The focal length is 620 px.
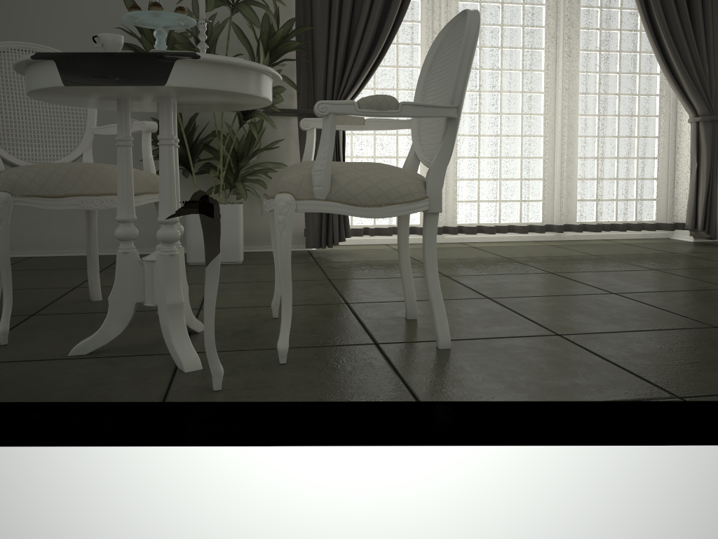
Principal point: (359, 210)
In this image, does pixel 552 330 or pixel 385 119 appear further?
pixel 385 119

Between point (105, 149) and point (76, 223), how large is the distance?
0.52 meters

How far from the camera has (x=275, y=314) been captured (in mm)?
2274

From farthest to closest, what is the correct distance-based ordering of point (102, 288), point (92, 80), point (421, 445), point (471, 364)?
point (102, 288), point (92, 80), point (471, 364), point (421, 445)

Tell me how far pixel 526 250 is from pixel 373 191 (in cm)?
281

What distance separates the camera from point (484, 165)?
177 inches

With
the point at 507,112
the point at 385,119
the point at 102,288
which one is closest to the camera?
the point at 385,119

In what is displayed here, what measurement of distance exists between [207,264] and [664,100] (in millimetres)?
4213

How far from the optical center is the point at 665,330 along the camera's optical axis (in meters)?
2.09

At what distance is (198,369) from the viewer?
1680mm

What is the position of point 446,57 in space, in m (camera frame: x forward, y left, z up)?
(2.10, -0.30, 0.52)

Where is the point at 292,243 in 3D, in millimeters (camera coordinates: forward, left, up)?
(4324, 463, -225)

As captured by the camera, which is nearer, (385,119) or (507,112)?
(385,119)

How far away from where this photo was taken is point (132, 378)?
1.61 m

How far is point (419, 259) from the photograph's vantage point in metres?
3.86

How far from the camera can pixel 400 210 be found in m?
1.79

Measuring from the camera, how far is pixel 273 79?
1.84 m

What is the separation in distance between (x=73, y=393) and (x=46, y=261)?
2.61m

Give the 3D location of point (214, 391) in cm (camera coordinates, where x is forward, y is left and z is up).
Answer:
(151, 35, -44)

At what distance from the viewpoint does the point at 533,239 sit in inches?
192

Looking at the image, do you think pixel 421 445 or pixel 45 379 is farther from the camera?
pixel 45 379

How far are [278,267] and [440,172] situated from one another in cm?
56

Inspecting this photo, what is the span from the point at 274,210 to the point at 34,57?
2.40ft
